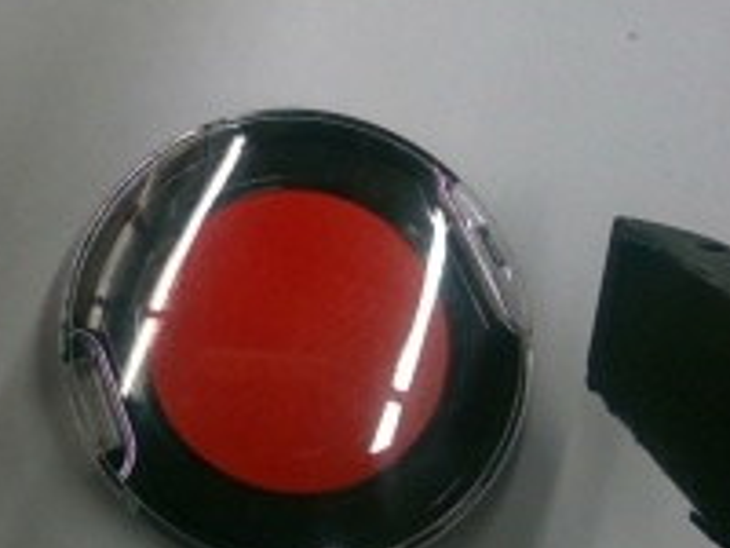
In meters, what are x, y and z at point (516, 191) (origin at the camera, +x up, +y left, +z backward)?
(0.013, -0.023, -0.129)

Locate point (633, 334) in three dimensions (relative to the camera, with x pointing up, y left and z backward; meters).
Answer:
(-0.006, -0.029, -0.094)

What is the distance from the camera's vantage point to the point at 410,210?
0.384 feet

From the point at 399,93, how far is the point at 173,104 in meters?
0.037

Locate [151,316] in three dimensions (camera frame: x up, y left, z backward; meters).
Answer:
(-0.006, 0.029, -0.107)

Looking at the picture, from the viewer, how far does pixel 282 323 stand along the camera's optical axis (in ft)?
0.360

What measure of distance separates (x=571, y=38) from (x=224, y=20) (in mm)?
58

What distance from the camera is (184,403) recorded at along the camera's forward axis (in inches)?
4.12

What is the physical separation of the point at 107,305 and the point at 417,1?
0.073 metres

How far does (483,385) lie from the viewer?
11.3 centimetres

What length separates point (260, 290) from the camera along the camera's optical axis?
0.110 m

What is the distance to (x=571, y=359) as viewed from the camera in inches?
4.85

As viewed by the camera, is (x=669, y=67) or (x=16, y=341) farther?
(x=669, y=67)

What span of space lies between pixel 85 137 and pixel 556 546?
3.54 inches

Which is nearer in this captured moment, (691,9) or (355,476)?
(355,476)

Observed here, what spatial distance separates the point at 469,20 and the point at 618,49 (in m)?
0.025

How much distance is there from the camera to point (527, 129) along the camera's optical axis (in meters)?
0.132

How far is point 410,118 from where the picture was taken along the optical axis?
0.129 m

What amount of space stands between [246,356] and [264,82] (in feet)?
0.151

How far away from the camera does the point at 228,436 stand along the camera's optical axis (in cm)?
10.5

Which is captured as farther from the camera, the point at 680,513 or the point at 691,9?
the point at 691,9
